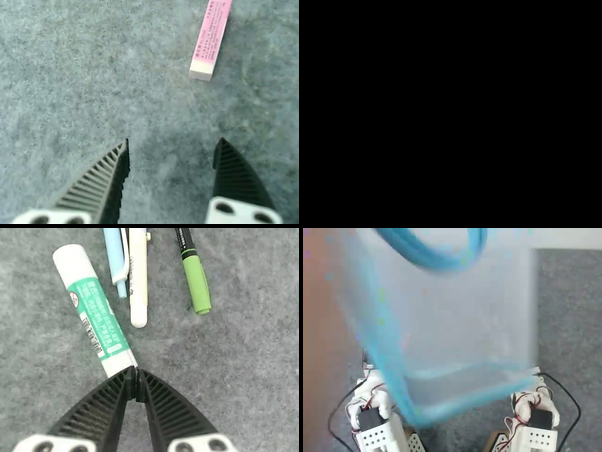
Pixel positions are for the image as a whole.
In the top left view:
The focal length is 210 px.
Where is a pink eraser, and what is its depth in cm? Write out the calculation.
Pixel: (211, 37)
Edges: (198, 35), (221, 41)
Size in pixels = sqrt((221 - 198)**2 + (41 - 35)**2) = 24 px
True size ~ 1.5 cm
Distance = focal length * true size / size in pixels = 210 * 1.5 / 24 = 13.1 cm
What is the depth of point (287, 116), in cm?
13.2
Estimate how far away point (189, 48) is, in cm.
15.2
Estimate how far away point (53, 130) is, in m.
0.159
